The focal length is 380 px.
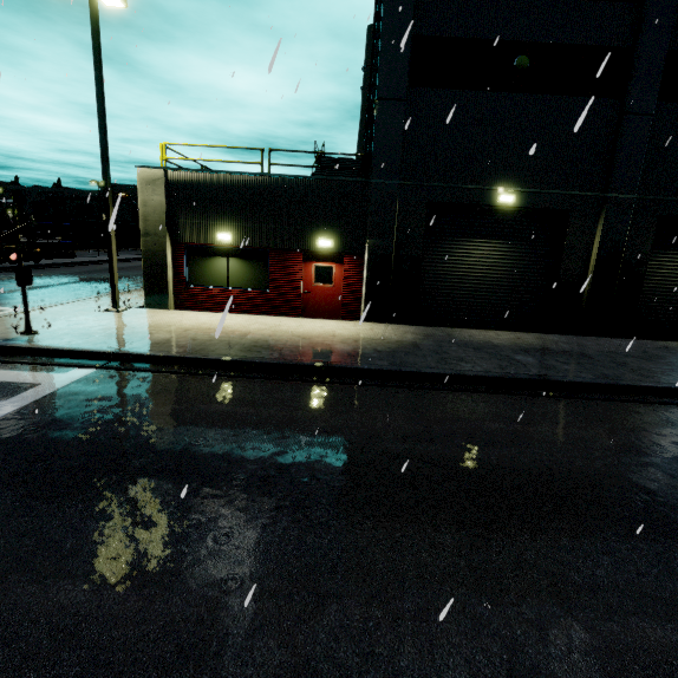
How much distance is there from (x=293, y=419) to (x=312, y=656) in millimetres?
3897

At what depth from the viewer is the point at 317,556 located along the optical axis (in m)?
3.85

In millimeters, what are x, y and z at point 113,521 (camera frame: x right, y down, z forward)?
(-2416, 1955, 4189)

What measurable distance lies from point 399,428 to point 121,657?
15.1 feet

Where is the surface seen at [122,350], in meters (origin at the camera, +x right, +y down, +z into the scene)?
(-5.09, 0.25, 9.03)

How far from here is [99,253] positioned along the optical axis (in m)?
46.7

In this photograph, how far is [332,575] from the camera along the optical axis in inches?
144

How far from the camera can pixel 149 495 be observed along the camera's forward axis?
462 cm

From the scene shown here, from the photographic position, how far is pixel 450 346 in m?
11.1

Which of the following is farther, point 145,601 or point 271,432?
point 271,432

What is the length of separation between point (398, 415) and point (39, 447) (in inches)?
219

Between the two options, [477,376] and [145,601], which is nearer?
[145,601]

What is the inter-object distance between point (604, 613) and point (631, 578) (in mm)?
667

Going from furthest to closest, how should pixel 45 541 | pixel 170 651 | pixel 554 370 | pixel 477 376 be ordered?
pixel 554 370, pixel 477 376, pixel 45 541, pixel 170 651

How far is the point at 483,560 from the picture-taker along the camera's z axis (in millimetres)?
3897

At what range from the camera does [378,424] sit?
666 centimetres

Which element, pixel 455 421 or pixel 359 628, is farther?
pixel 455 421

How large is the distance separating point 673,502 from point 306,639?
16.5 feet

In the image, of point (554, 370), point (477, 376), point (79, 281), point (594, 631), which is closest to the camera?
point (594, 631)

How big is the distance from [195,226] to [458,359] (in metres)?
10.1

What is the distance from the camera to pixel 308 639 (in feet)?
10.1

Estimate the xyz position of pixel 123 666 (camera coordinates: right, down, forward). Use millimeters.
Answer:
(-1549, 2355, 2837)

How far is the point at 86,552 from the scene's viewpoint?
379cm
